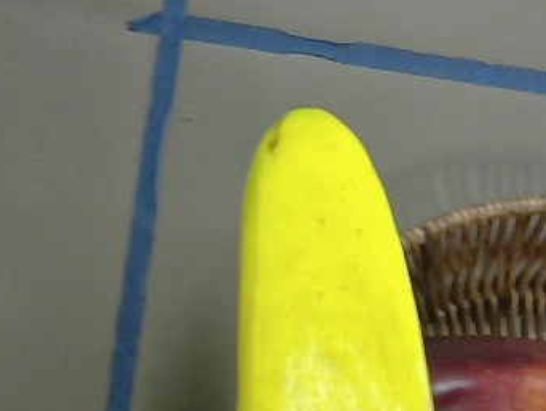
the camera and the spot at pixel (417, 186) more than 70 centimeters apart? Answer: no
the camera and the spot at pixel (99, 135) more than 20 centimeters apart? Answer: yes
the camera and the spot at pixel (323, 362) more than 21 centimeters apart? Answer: no
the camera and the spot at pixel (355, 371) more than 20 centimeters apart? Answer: no
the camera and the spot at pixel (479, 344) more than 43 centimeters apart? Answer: no
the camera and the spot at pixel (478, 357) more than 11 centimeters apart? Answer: yes
